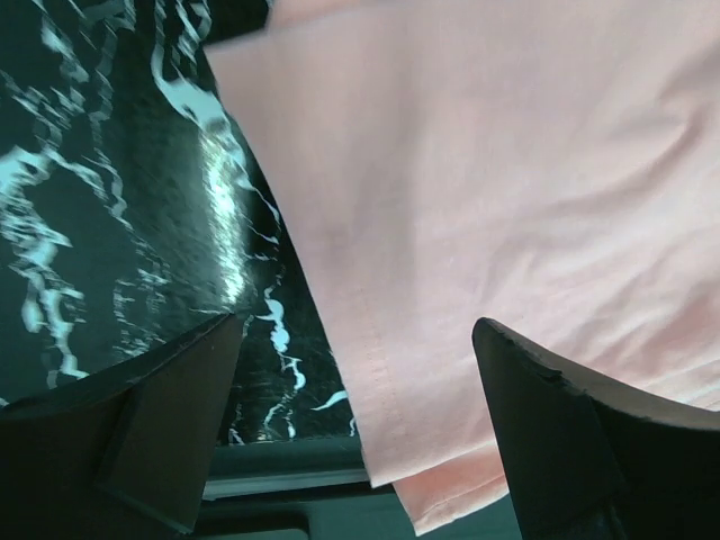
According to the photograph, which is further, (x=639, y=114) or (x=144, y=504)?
(x=639, y=114)

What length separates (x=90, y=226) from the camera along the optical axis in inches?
7.60

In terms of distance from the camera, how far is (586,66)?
0.189 m

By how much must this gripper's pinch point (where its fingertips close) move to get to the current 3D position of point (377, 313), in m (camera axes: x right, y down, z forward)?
(0.010, 0.000, 0.070)

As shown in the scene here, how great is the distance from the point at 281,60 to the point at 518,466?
169mm

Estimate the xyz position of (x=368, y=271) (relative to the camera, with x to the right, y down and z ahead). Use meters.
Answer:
(0.003, -0.001, 0.212)

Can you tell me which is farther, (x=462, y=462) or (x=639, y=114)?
(x=462, y=462)

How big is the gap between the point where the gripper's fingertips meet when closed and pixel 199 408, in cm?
5.5

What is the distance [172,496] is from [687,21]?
0.851ft

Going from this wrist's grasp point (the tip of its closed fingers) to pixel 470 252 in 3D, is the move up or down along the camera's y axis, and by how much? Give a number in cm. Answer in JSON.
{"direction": "up", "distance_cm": 3.0}

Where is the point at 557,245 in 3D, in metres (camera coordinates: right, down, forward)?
(0.096, -0.014, 0.215)

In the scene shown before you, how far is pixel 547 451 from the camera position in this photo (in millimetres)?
94

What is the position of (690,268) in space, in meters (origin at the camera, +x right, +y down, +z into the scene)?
(0.171, -0.003, 0.226)

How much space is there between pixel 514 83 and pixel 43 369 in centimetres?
25.9

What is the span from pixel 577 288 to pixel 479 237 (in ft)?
0.199

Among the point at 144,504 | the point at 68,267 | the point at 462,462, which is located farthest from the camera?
the point at 462,462

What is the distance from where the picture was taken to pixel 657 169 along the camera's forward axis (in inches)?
8.16

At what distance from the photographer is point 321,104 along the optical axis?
0.608 ft

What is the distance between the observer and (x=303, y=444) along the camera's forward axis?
24.3 centimetres

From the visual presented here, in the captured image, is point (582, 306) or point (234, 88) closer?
point (234, 88)

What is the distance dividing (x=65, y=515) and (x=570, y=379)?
0.095 meters

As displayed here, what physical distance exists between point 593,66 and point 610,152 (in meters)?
0.039

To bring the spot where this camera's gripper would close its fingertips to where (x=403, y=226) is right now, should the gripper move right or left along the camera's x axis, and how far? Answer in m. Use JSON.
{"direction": "right", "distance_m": 0.021}

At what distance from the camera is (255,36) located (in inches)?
6.88

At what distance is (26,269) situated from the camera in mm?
196

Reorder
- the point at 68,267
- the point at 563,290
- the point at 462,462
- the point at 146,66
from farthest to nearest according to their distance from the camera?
the point at 462,462 > the point at 563,290 > the point at 68,267 > the point at 146,66

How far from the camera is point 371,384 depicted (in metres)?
0.232
